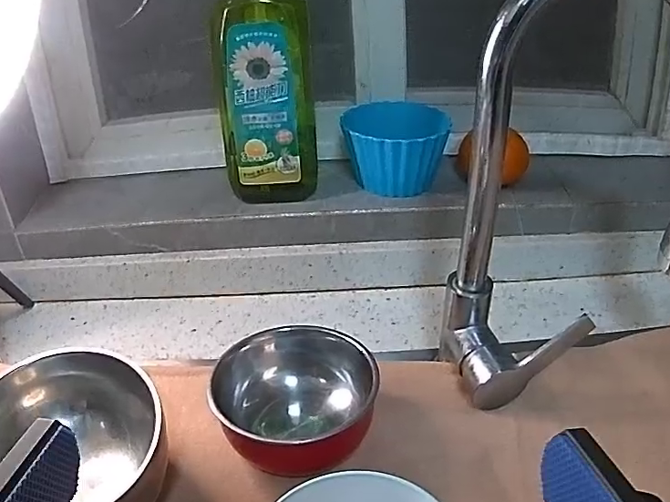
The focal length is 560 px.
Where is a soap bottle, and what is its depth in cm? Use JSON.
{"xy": [266, 94], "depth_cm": 48.5}
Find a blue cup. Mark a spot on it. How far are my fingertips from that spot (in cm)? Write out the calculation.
Where the fingertips would meet: at (306, 423), depth ≈ 12.9 cm
Blue cup: at (394, 146), depth ≈ 50.5 cm
Ahead = object depth − fingertip depth = 50.5 − 12.9 = 37.6 cm
Right of the fingertips ≈ 8.4 cm
Down from the fingertips ≈ -15.0 cm
Total distance = √(ahead² + right² + down²) = √(37.6² + 8.4² + (-15.0)²) = 41.3 cm
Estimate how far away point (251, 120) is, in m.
0.499
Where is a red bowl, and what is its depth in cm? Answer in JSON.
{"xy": [294, 396], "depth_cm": 38.5}
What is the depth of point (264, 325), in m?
0.537
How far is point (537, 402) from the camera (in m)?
0.381
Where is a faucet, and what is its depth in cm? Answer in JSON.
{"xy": [479, 235], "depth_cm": 37.0}
